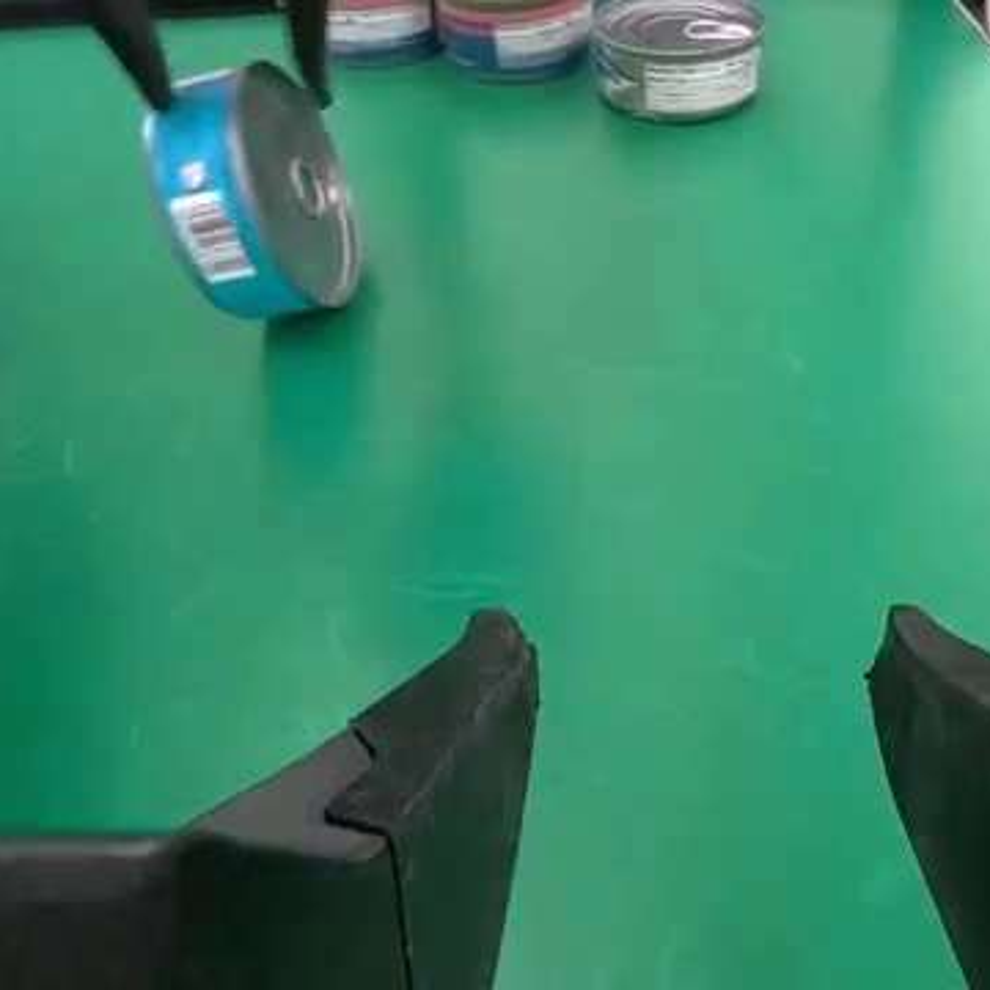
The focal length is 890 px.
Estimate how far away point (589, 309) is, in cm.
34.6
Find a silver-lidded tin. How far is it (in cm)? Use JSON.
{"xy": [680, 45], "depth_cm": 42.5}
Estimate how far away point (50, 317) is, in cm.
35.5
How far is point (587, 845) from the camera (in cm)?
21.0
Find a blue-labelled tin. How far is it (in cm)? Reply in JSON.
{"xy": [240, 152], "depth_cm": 28.2}
